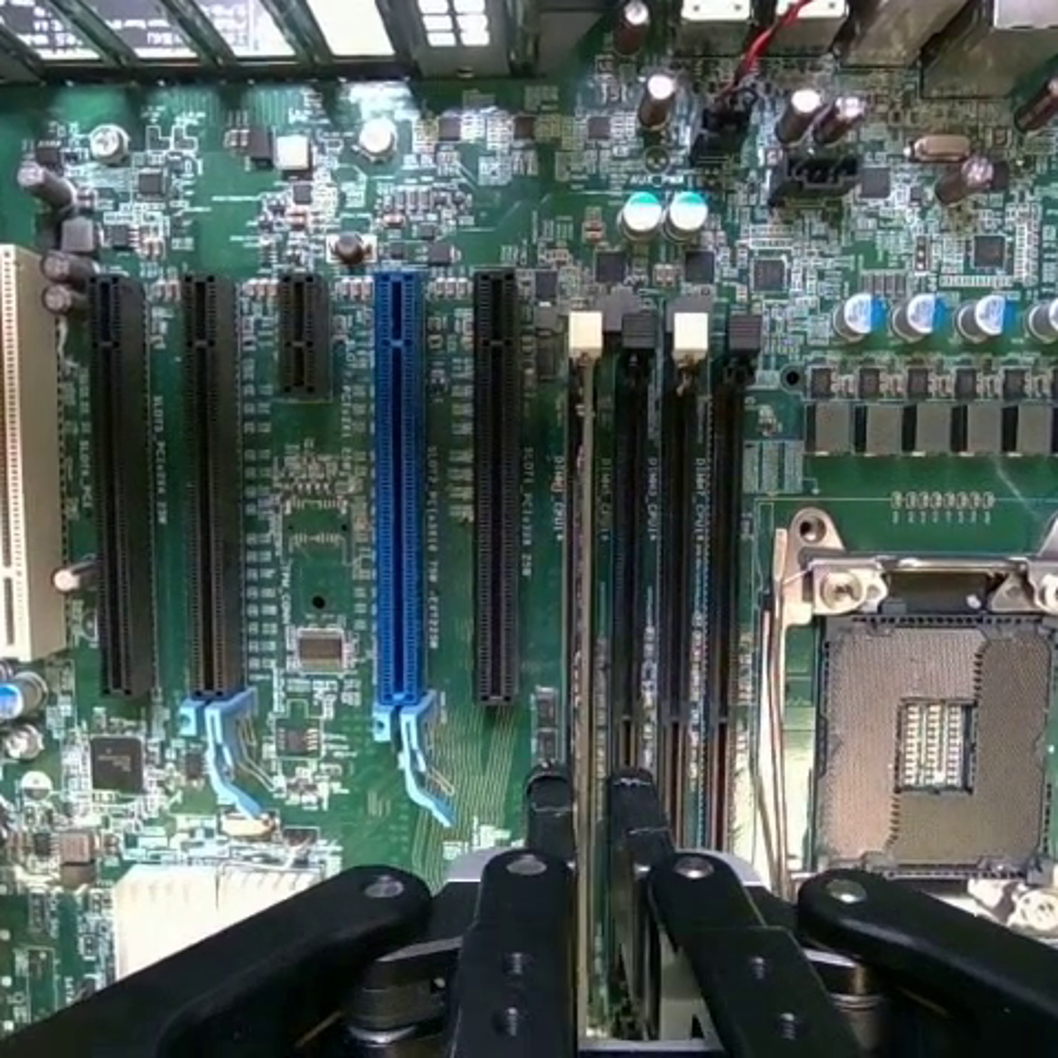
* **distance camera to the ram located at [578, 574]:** 18.8 cm
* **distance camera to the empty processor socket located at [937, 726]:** 18.8 cm
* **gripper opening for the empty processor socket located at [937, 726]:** 4.8 cm
